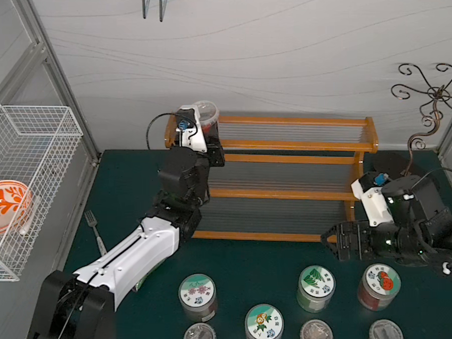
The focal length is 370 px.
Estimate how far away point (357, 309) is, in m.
0.91
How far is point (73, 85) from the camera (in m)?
1.09
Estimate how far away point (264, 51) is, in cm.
99.6
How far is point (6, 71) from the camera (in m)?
0.84
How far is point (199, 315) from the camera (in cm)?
85.4
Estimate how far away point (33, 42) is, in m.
0.94
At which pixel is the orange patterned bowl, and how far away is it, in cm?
(14, 199), 69.2 cm
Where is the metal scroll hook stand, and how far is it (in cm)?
(440, 97), 93.0 cm
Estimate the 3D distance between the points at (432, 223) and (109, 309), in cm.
43.4
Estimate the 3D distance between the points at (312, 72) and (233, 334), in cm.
69.8
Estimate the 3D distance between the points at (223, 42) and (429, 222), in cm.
70.7
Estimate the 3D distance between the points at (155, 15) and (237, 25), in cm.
24.5
